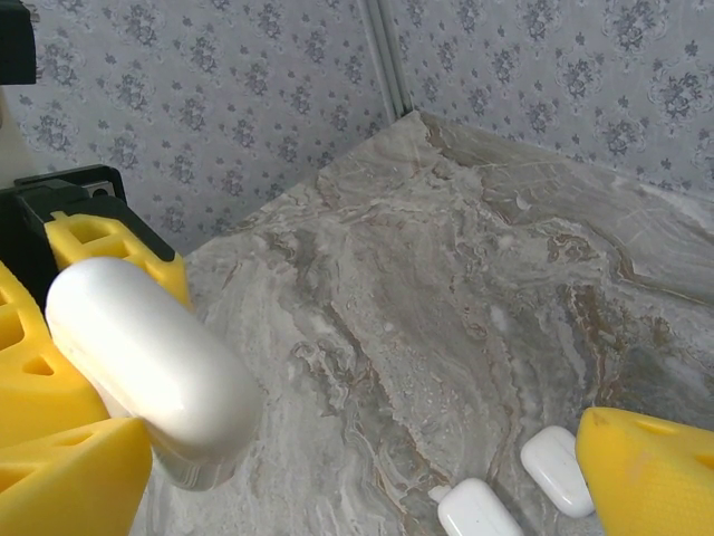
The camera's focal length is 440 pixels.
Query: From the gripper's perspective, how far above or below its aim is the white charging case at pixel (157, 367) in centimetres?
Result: up by 1.6
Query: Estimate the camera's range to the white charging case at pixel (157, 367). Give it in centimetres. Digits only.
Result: 8.8
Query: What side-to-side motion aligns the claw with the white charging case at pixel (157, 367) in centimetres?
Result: left by 4.2
